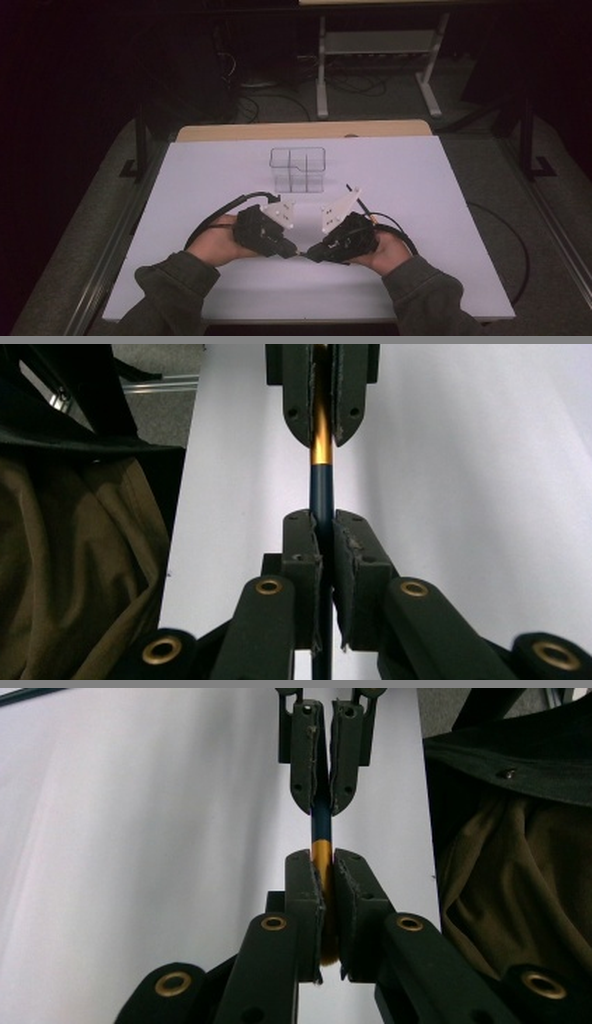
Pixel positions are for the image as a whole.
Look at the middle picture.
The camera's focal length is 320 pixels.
Operator: Pixel (572, 496) closer than pixel (125, 529)?
Robot: yes
Operator: How far does the camera sit from the dark blue barrel @ (320, 487)? No need to be exact.
Robot: 9 centimeters.
Operator: How far into the scene is pixel (389, 465), counting from the camera? No need to be exact.
Robot: Roughly 21 centimeters.
Operator: Estimate depth: pixel (535, 545). No need to be exact.
Robot: That's 18 centimeters.
